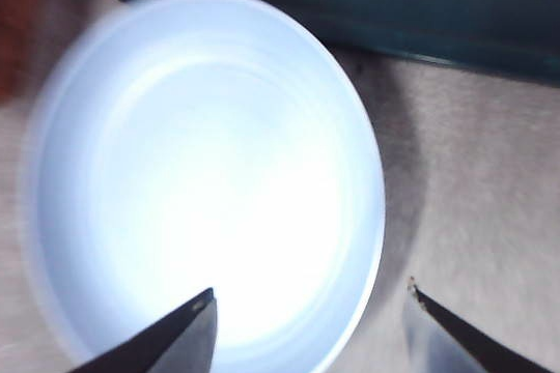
Q: How far off is the blue plate seen at 198,190 from the hand's fingertips?
[a] 0.067 metres [b] 0.034 metres [c] 0.132 metres
A: c
